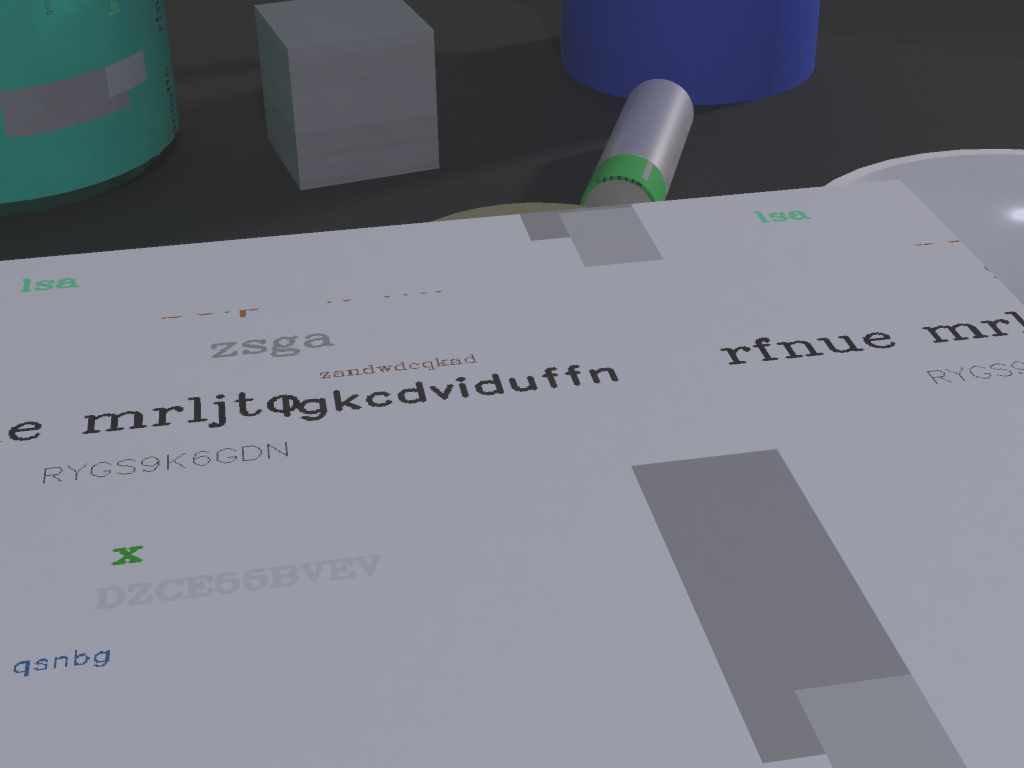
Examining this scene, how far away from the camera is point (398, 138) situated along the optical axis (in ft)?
1.30

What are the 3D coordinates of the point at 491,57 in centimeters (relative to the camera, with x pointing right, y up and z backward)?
(-0.6, 10.1, -47.8)

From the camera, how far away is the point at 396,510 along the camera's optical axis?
0.17 m

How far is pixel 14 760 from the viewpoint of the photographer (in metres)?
0.14

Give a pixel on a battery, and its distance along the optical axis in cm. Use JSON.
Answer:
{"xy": [642, 147], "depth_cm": 36.9}

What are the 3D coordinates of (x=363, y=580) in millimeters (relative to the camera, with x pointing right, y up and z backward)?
(-15, -20, -161)

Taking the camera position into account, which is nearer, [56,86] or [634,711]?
[634,711]

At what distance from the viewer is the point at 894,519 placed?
169 mm

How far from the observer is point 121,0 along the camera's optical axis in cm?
37.4

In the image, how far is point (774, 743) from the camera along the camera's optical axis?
0.459 feet

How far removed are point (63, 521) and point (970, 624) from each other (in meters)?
0.10

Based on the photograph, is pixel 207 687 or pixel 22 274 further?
pixel 22 274

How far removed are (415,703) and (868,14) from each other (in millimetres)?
2476

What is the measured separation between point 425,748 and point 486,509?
0.121ft

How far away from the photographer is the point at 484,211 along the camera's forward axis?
1.103 ft

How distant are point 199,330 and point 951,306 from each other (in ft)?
0.33

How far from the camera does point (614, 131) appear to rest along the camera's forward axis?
1.266 ft
